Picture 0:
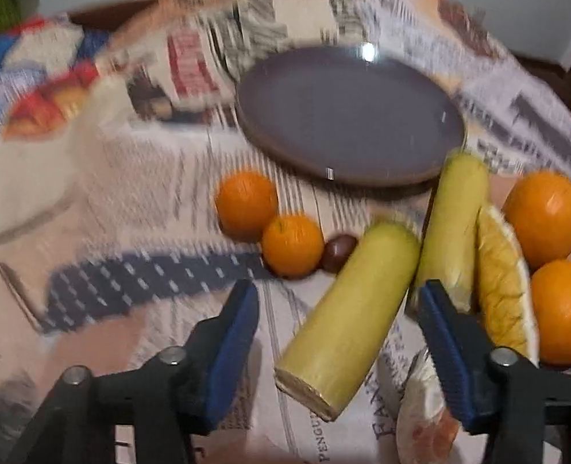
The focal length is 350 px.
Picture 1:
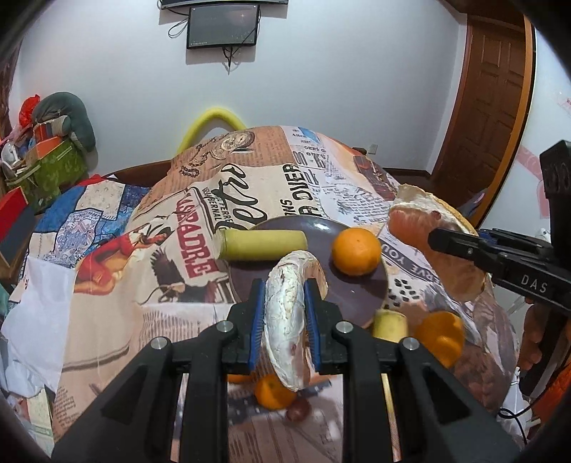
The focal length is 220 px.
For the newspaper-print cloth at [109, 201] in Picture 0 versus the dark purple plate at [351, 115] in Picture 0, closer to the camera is the newspaper-print cloth.
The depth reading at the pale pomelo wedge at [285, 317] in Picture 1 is four inches.
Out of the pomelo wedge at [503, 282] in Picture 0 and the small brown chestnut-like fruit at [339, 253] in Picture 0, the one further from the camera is the small brown chestnut-like fruit.
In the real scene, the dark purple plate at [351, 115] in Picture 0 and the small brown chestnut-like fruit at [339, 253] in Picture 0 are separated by six inches, point to point.
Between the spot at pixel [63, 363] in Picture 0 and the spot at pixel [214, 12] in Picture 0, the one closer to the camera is the spot at pixel [63, 363] in Picture 0.
